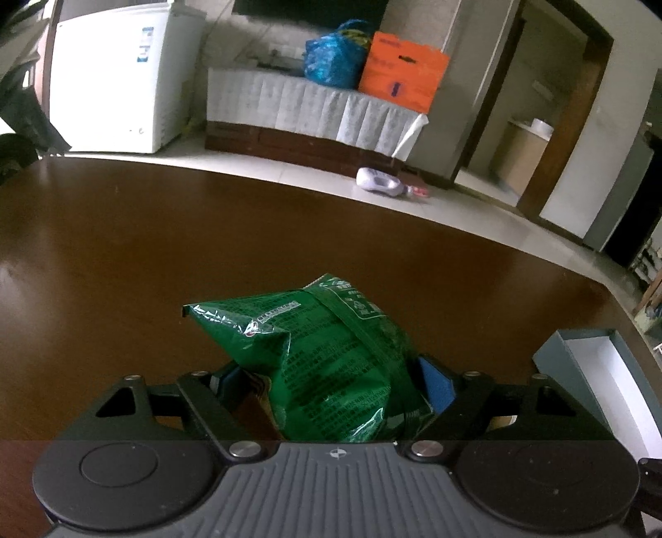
pixel column 378, row 177 depth (from camera): 1.81 m
the table @ column 124, row 248 distance from lens: 0.27 m
pixel column 477, row 56 depth estimate: 1.72 m
distance camera to pixel column 315, row 149: 1.83 m
pixel column 594, row 209 or pixel column 149, row 46 nearer camera: pixel column 149, row 46
d(the table @ column 124, row 248, pixel column 378, row 177): 1.71 m
depth of pixel column 280, row 36: 1.69 m
